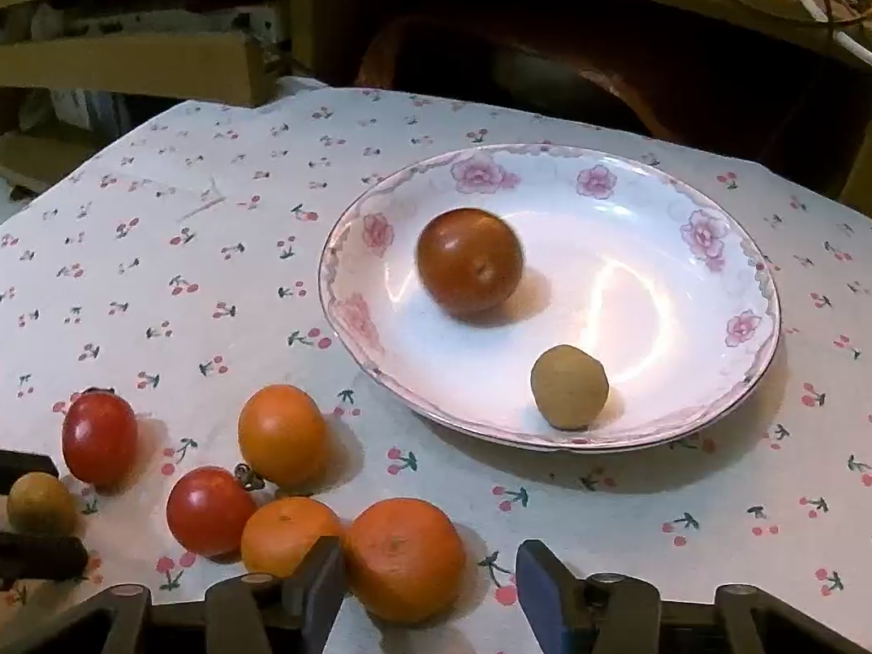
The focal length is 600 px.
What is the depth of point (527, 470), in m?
0.204
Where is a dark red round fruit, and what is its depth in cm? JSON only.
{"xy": [100, 430], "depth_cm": 19.2}
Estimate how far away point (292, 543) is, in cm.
16.7
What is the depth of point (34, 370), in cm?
23.8
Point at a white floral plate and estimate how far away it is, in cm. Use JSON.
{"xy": [641, 272], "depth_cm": 25.7}
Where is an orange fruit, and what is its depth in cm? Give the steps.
Location: (402, 547)
Endpoints: (394, 498), (417, 621)
Apparent span = sqrt((417 - 394)**2 + (621 - 498)**2) = 125 px
Physical span ~ 3.6 cm
Depth = focal length * physical span / apparent span = 600 * 3.6 / 125 = 17.3 cm
